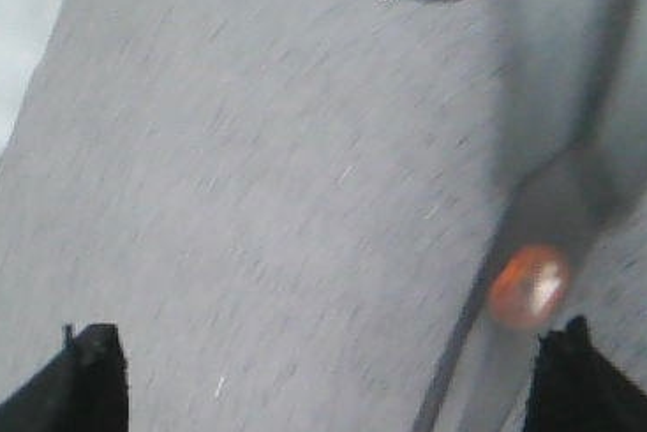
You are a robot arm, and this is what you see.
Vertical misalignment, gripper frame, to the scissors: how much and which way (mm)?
That's 28 mm up, gripper frame.

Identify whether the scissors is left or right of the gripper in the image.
Right, as far as I can tell.

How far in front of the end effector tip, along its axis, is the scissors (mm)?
About 97 mm along the axis.

